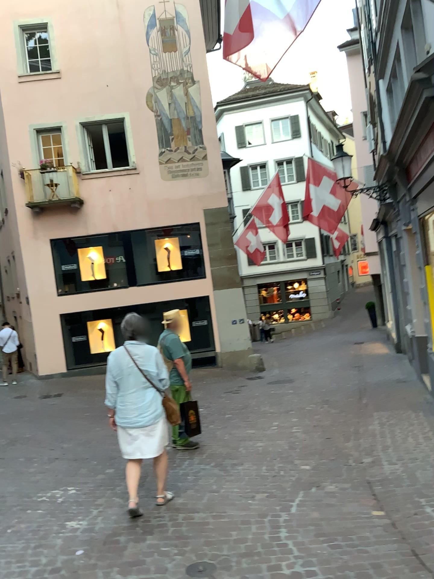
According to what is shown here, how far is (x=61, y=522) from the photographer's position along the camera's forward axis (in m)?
3.80

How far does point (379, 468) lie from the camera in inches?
177

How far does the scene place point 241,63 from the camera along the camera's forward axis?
4453 millimetres

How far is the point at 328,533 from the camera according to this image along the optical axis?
10.7ft

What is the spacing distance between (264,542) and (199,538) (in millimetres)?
463

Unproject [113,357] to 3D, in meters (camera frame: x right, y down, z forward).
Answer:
(-0.85, 0.61, 3.97)

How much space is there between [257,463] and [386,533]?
1788mm

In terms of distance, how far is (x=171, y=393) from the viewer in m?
4.20

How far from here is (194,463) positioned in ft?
16.0

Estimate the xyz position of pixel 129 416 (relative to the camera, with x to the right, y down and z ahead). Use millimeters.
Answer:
(-709, 1082, 3928)

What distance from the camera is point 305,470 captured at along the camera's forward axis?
4598 millimetres

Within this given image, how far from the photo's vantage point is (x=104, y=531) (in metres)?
3.58

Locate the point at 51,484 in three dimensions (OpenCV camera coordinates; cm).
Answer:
(-160, 196, 471)

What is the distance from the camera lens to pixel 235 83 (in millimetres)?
4746
